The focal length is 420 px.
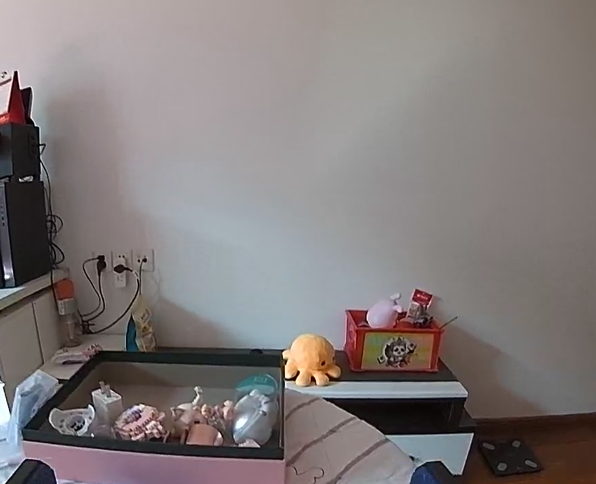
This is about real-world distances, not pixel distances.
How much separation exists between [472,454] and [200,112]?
1713 millimetres

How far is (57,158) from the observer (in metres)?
1.46

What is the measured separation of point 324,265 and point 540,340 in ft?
3.44

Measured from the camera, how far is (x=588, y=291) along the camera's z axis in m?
1.64

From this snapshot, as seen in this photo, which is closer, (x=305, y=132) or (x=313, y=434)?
(x=313, y=434)

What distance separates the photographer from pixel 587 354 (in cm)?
166.5

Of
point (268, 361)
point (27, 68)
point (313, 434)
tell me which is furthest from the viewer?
point (27, 68)

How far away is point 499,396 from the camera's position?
5.437ft

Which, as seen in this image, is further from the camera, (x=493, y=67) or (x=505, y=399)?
(x=505, y=399)

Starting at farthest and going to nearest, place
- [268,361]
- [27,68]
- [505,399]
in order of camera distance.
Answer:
[505,399] → [27,68] → [268,361]

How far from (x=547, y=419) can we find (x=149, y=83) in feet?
7.47

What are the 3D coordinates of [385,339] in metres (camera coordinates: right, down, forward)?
(0.299, 0.318, 1.382)

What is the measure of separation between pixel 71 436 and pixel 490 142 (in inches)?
66.81

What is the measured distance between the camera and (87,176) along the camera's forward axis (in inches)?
58.12

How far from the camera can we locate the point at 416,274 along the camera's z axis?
1.58 m

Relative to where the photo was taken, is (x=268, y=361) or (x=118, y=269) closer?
(x=268, y=361)

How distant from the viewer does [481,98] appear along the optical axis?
5.067 feet

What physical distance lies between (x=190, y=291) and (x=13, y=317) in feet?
2.15

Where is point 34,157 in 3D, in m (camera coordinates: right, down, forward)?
(-0.936, -0.366, 1.327)

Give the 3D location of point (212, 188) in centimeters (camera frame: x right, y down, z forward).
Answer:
(-30.4, -20.0, 151.2)

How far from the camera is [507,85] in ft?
5.08

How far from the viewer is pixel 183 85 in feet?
4.84

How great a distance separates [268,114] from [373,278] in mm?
712
